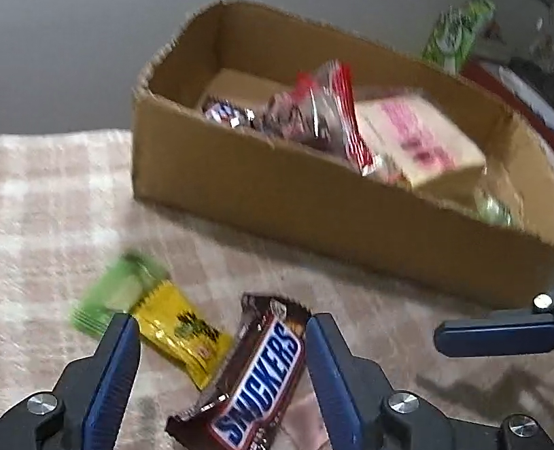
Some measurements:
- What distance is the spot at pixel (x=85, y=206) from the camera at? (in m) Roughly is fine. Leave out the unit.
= 0.20
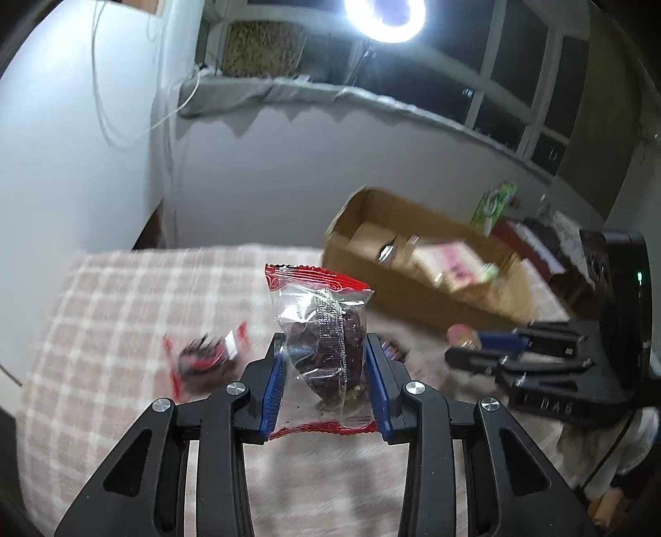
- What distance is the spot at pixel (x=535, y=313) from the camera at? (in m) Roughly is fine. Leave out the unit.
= 0.21
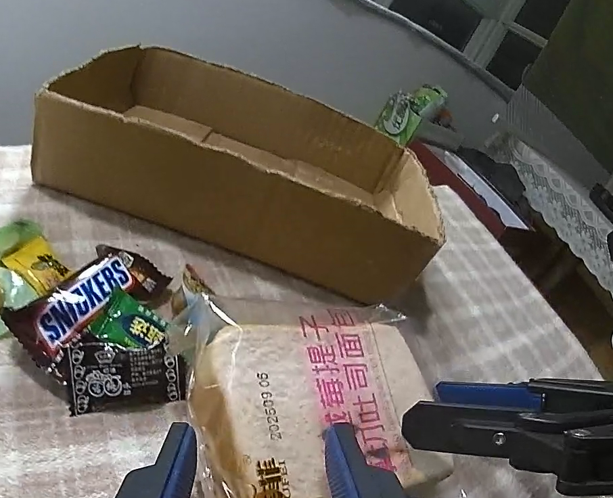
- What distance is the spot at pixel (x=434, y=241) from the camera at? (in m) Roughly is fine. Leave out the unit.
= 0.23
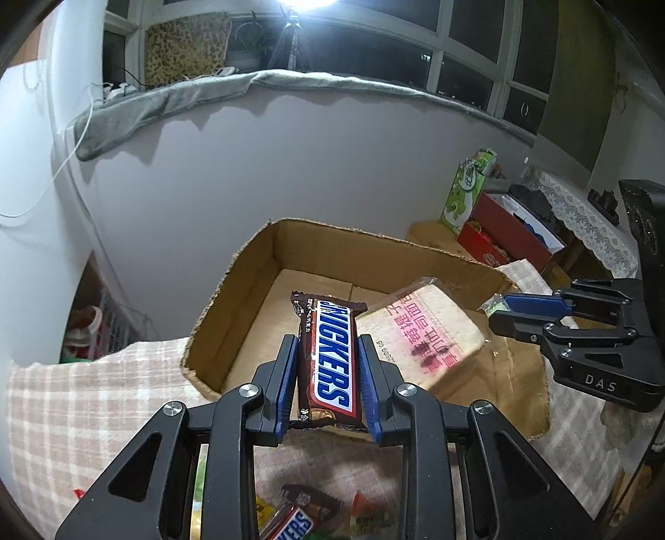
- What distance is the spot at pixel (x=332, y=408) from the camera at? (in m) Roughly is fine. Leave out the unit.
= 0.09
